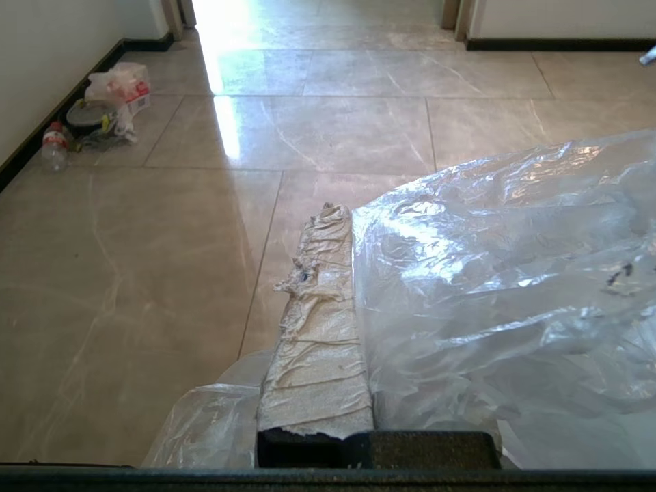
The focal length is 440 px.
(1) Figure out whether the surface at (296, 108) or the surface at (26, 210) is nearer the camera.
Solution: The surface at (26, 210).
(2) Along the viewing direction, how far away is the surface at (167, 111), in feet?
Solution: 4.8 ft.
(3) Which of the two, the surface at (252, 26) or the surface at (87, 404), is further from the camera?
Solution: The surface at (252, 26).
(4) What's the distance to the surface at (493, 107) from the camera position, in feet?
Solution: 4.6 ft.
